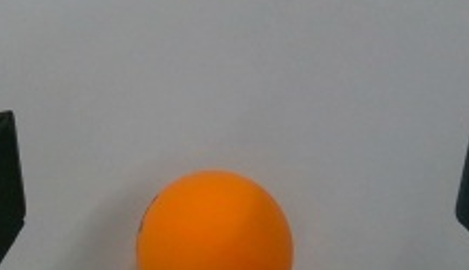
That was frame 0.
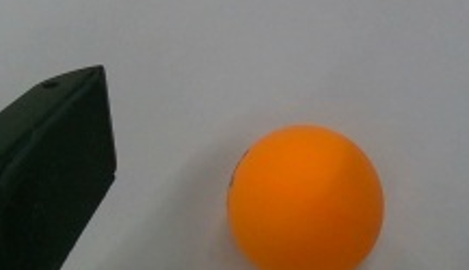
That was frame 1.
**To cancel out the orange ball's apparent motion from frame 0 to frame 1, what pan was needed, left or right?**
right

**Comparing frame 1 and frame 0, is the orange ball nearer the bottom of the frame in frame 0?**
yes

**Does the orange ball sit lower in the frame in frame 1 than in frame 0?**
no

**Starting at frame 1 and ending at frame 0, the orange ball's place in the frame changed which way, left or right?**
left

